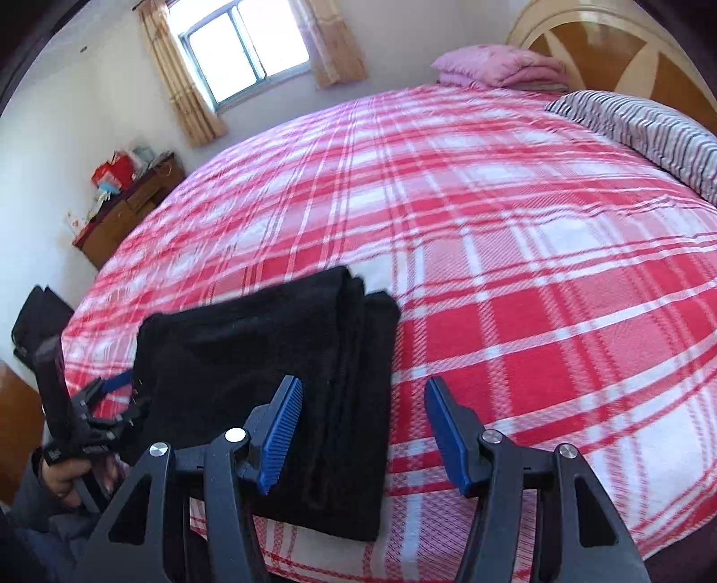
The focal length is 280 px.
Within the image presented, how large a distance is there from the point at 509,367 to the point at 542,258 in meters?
0.09

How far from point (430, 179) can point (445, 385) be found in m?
0.28

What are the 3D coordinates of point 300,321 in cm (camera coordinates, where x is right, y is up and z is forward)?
(-3.2, -0.7, 14.6)

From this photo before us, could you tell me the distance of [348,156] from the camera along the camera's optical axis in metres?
0.45

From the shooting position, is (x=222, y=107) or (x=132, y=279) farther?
(x=222, y=107)

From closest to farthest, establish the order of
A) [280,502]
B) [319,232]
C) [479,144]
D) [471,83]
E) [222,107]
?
[280,502] → [319,232] → [479,144] → [471,83] → [222,107]

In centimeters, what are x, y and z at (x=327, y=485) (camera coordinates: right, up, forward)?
(-1.4, -7.3, 9.7)

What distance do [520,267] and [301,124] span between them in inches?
45.56

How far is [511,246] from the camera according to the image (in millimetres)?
171

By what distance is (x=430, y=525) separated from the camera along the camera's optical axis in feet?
0.27

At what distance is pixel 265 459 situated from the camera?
6.8 cm

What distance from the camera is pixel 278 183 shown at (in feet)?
1.54

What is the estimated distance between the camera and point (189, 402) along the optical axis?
153 millimetres

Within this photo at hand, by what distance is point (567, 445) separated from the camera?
6.0cm

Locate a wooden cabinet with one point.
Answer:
[130, 211]

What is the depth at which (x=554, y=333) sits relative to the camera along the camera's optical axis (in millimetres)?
115

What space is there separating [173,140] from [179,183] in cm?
47.7

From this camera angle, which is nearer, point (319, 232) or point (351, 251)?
point (351, 251)
